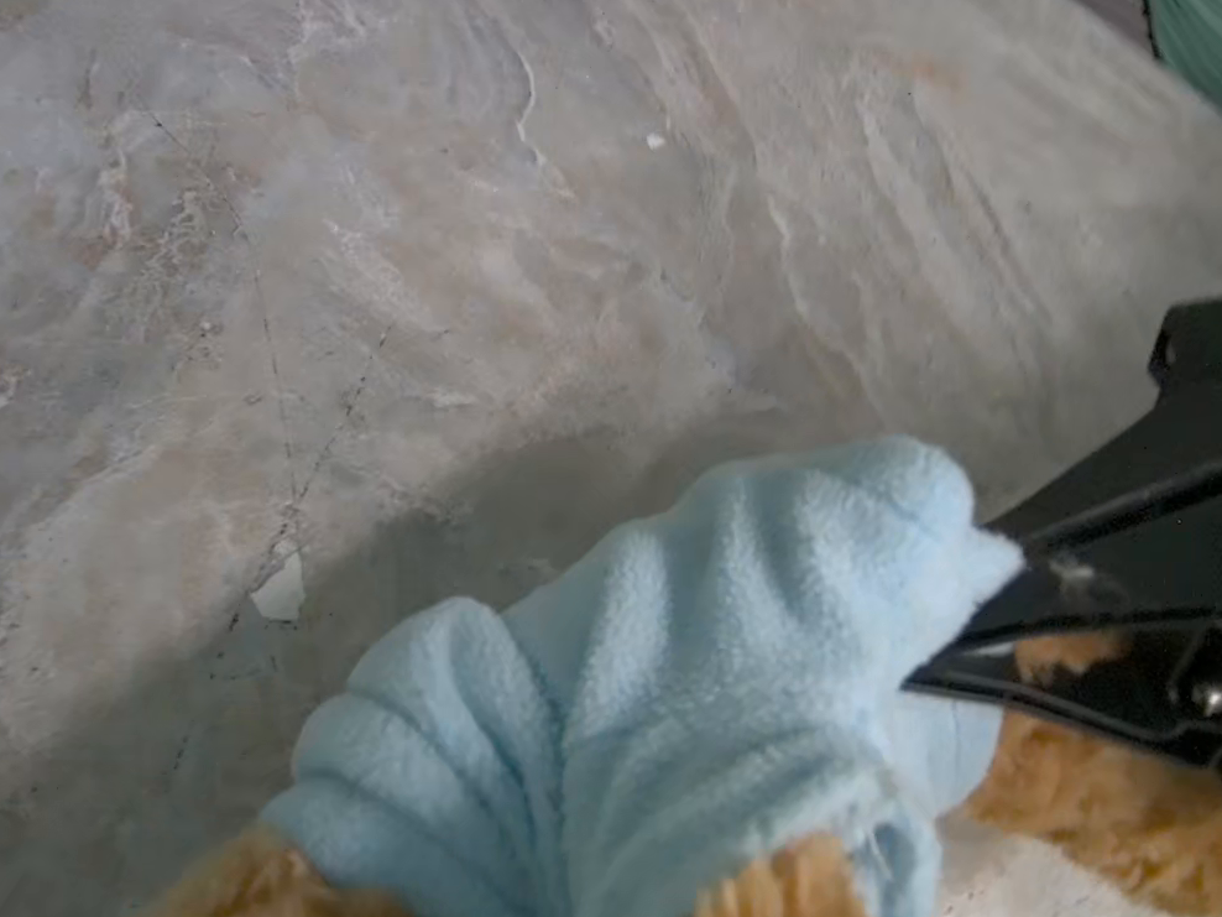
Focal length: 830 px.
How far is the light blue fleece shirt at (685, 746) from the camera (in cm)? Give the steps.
Physical size: about 9.8 cm
Endpoints: (378, 641), (934, 832)
Apparent size = sqrt((934 - 378)^2 + (832 - 641)^2) = 588 px
Distance = focal length * physical size / apparent size = 830 * 9.8 / 588 = 13.8 cm
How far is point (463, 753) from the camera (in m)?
0.133
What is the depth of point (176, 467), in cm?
26.7
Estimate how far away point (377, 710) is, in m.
0.142
